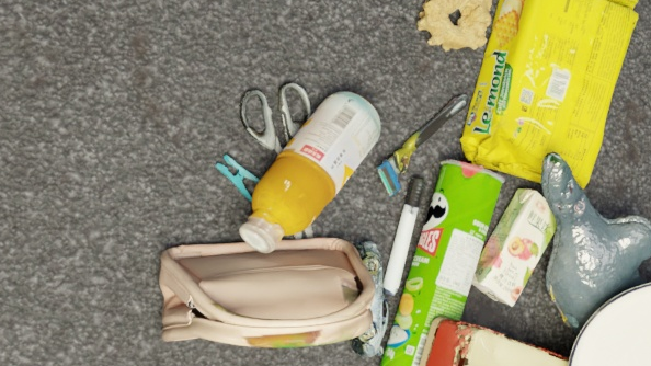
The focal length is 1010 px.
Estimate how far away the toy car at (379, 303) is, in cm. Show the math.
Edge pixels: (375, 243), (369, 357)
True span ≈ 11.9 cm
Span in the image = √((375 - 369)² + (357 - 243)²) = 114 px
Depth = focal length × true span / span in the image = 1010 × 11.9 / 114 = 105.4 cm
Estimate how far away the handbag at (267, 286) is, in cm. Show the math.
Edge pixels: (162, 300), (374, 289)
True span ≈ 19.3 cm
Span in the image = √((374 - 162)² + (300 - 289)²) = 212 px
Depth = focal length × true span / span in the image = 1010 × 19.3 / 212 = 91.9 cm
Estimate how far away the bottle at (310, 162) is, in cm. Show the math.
Edge pixels: (368, 101), (248, 244)
True span ≈ 18.3 cm
Span in the image = √((368 - 248)² + (244 - 101)²) = 187 px
Depth = focal length × true span / span in the image = 1010 × 18.3 / 187 = 98.8 cm
